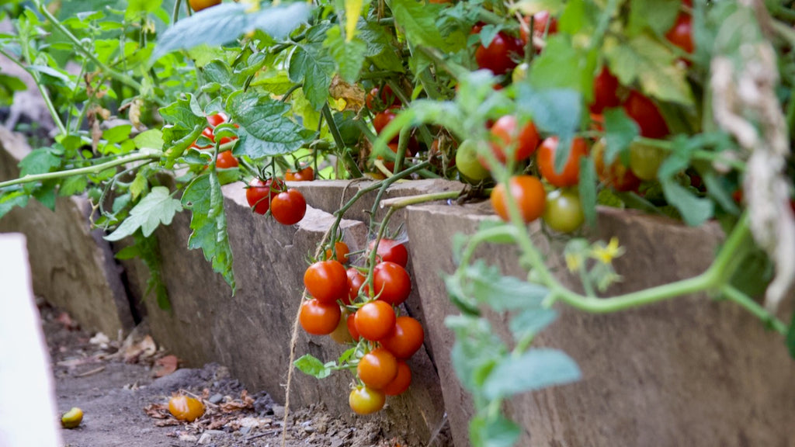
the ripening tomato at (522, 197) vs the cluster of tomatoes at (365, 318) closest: The ripening tomato
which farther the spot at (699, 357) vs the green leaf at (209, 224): The green leaf at (209, 224)
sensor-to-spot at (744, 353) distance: 0.628 m
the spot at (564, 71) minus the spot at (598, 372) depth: -0.128 m
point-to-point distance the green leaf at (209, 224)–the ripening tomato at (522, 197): 0.393 m
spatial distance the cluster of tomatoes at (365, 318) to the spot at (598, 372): 0.204 m
